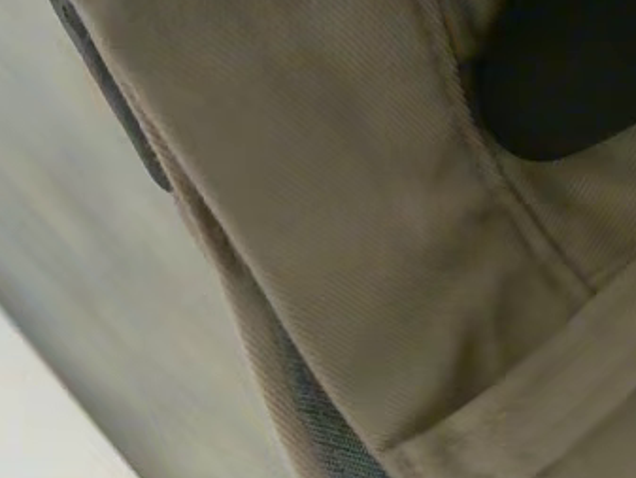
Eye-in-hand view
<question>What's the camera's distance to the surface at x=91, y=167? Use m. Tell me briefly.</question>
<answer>Maybe 0.594m.</answer>
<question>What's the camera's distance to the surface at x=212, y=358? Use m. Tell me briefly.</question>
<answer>Maybe 0.618m.</answer>
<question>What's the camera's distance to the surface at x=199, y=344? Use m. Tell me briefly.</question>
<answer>Maybe 0.616m.</answer>
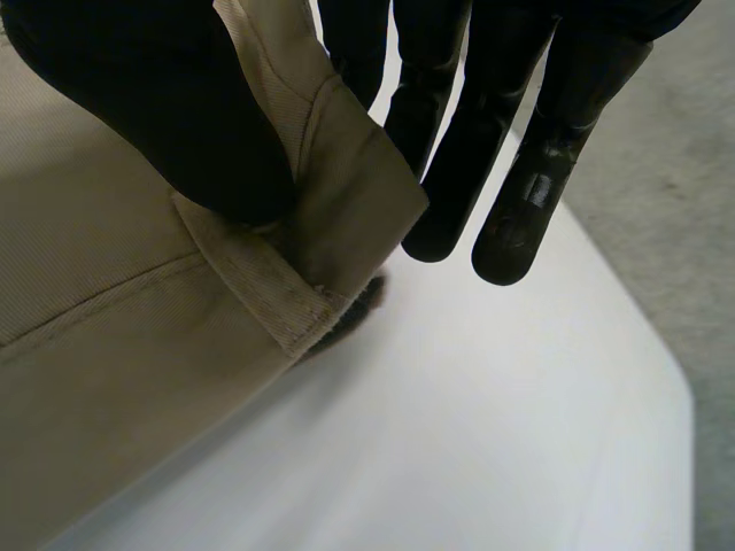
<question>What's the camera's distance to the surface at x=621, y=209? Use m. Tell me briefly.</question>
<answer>Maybe 0.563m.</answer>
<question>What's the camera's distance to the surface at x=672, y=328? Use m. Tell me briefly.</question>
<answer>Maybe 0.576m.</answer>
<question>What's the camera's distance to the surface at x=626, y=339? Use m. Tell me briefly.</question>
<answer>Maybe 0.522m.</answer>
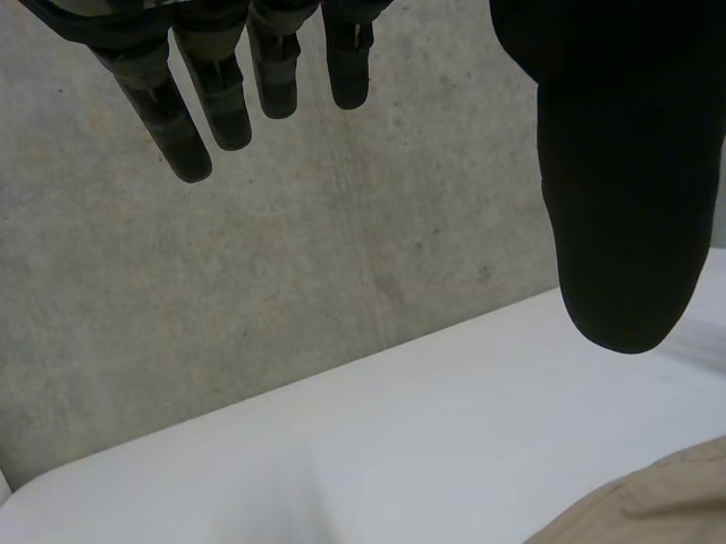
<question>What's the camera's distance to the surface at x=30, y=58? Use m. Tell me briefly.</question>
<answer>Maybe 0.547m.</answer>
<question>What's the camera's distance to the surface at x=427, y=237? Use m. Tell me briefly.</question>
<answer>Maybe 0.743m.</answer>
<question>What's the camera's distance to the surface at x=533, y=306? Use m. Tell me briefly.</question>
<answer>Maybe 0.773m.</answer>
